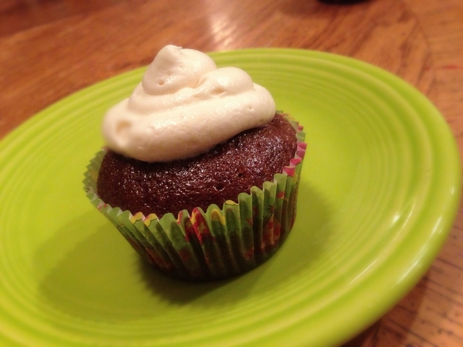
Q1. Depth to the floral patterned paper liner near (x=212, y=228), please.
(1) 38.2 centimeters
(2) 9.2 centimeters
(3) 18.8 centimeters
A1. (3) 18.8 centimeters

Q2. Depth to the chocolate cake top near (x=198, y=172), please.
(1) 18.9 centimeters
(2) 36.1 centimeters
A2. (1) 18.9 centimeters

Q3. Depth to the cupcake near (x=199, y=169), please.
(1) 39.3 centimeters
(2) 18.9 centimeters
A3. (2) 18.9 centimeters

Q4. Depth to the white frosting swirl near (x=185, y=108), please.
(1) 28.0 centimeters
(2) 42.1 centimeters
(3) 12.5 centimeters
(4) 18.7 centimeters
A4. (4) 18.7 centimeters

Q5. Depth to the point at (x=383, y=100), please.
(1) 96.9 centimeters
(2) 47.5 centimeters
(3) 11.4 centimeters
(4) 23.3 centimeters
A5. (4) 23.3 centimeters

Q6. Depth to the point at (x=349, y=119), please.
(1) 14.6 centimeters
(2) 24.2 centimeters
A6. (2) 24.2 centimeters

